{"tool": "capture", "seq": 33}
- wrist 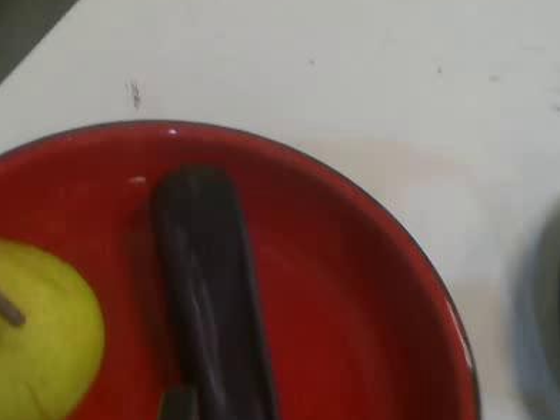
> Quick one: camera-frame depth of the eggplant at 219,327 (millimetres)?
331
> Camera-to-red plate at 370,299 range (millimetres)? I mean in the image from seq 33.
372
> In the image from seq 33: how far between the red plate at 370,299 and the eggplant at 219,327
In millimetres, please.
75
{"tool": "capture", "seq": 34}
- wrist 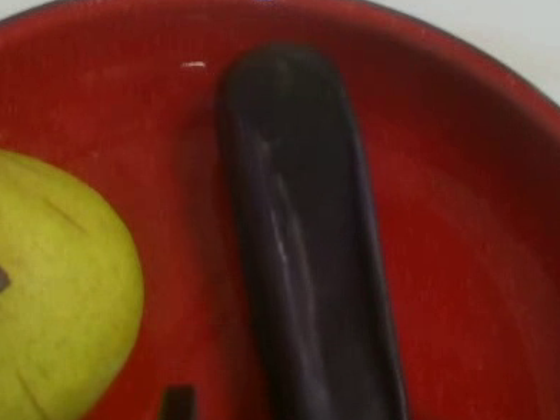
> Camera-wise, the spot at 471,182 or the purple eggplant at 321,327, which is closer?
purple eggplant at 321,327
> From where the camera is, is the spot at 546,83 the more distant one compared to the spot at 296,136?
Yes
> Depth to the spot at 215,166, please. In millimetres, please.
271
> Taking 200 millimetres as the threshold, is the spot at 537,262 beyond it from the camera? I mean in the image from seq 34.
Yes
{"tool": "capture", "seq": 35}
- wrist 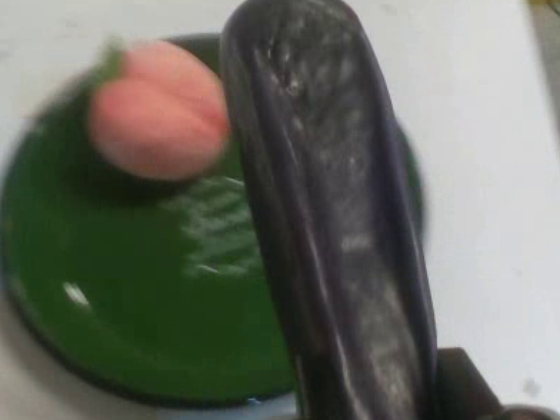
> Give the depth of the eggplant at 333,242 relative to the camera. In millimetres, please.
190
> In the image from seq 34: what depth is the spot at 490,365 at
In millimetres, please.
247
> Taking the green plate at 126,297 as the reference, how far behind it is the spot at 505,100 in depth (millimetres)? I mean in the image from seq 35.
88
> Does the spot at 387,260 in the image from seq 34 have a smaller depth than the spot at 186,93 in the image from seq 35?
Yes
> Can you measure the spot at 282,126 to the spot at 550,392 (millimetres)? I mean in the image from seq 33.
178
